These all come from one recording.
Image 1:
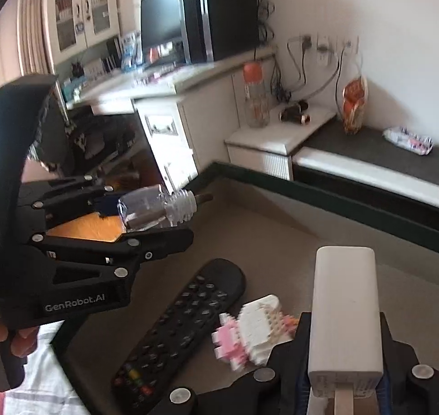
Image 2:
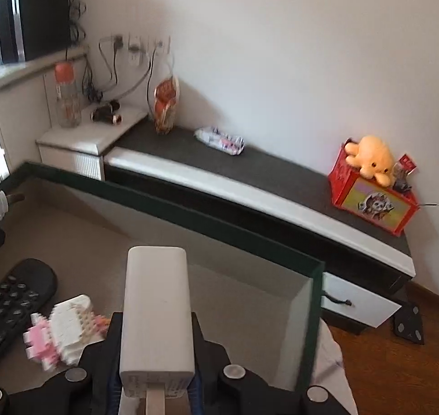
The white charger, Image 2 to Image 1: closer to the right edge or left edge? right edge
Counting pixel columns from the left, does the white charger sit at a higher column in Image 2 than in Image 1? no
